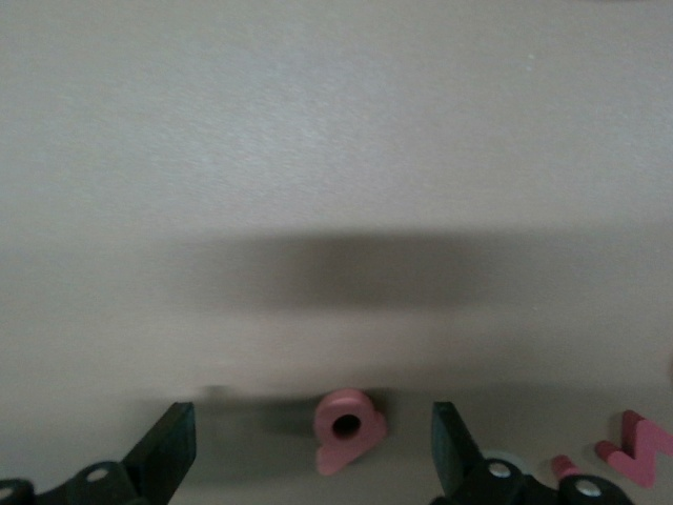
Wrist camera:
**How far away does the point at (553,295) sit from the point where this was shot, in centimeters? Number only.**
16.0

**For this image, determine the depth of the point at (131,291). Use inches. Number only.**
6.2

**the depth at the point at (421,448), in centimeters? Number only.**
16.9

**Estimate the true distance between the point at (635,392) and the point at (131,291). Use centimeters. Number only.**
20.7

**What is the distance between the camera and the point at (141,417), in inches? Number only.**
6.5

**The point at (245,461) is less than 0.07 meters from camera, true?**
No

